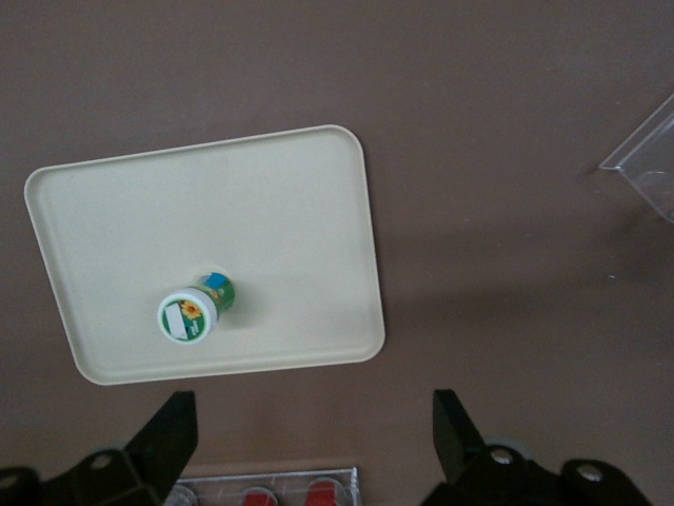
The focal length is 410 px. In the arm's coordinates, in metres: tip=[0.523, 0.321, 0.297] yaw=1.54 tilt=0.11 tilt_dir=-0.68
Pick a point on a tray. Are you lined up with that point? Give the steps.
Tray: at (268, 211)
Where the gripper would land: (351, 243)
Gap right in the image: about -0.092 m
Gap up in the image: about 0.037 m
Image right, in the arm's axes = (cos(yaw), sin(yaw)) = (cos(1.54), sin(1.54)) = (0.031, 1.000)
Image up, in the arm's axes = (-sin(yaw), cos(yaw)) = (-1.000, 0.031)
Move = gap right * image right + gap up * image up = -0.092 * (0.031, 1.000) + 0.037 * (-1.000, 0.031) = (-0.040, -0.091) m
Target = tip + move = (0.523, 0.321) + (-0.040, -0.091) = (0.483, 0.230) m
Distance to move = sqrt((-0.040)^2 + (-0.091)^2) = 0.099 m
Lined up (within 0.02 m)? 0.099 >= 0.02, so no
